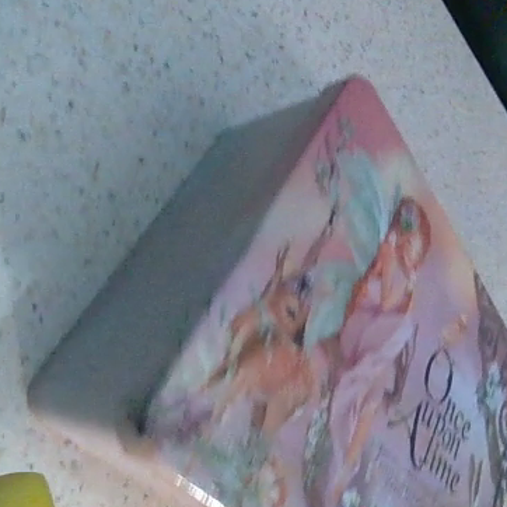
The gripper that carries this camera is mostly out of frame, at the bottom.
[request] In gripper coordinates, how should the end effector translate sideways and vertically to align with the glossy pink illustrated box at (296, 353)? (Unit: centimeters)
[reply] left by 0.5, down by 3.2
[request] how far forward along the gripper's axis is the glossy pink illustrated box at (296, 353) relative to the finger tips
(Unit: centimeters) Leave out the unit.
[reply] 9.8
